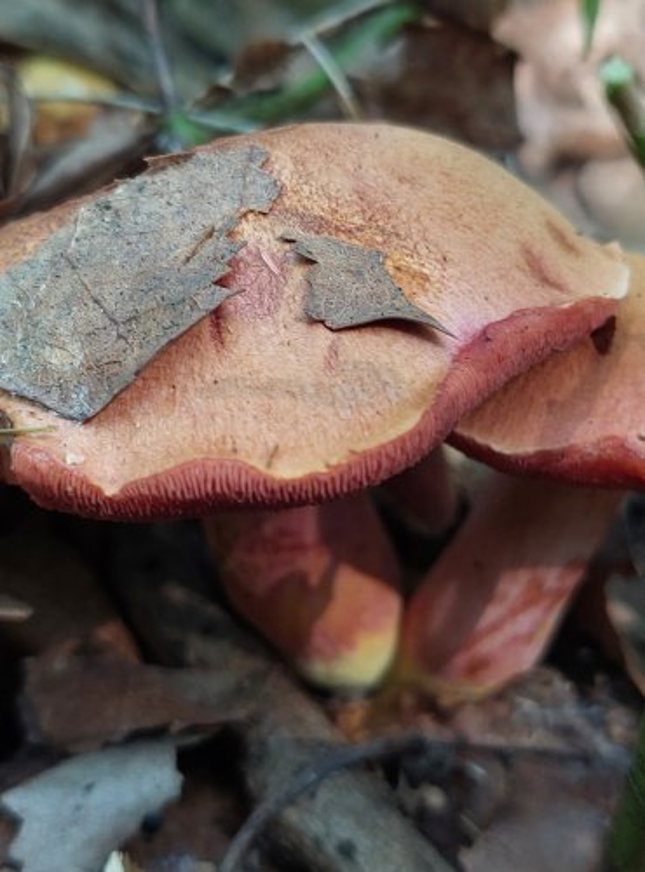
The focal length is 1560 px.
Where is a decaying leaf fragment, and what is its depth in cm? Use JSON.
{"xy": [353, 285], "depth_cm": 19.5}
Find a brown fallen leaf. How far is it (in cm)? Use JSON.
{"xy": [124, 700], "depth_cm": 21.6}
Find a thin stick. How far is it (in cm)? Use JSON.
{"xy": [333, 74], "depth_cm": 30.9}
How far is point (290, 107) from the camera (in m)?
0.301
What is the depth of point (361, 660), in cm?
24.0
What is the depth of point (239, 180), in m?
0.205
